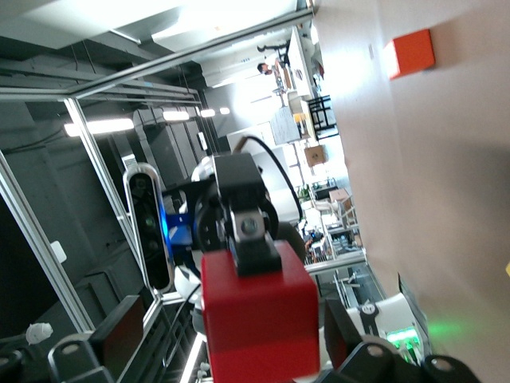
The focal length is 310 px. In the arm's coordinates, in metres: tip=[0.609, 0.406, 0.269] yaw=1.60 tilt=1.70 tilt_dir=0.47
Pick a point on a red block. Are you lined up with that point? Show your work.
Red block: at (260, 318)
Spot straight below the gripper: (308, 289)
Offset right in the picture ≈ 0.001 m
Offset up in the picture ≈ 0.011 m (as if seen from straight overhead; perspective puts the point's pixel below the landing spot)
Picture right, in the arm's axes = (cos(yaw), sin(yaw)) = (cos(1.60), sin(1.60)) = (-0.029, 1.000)
Picture up, in the arm's axes = (-sin(yaw), cos(yaw)) = (-1.000, -0.029)
Move = offset right × picture right + offset up × picture up = 0.001 × (-0.029, 1.000) + 0.011 × (-1.000, -0.029) = (-0.011, 0.001) m
Goal = tip + move = (0.609, 0.406) + (-0.011, 0.001) = (0.598, 0.407) m
Distance to move = √((-0.011)² + 0.001²) = 0.011 m
Lined up (within 0.02 m)? 0.011 < 0.02, so yes
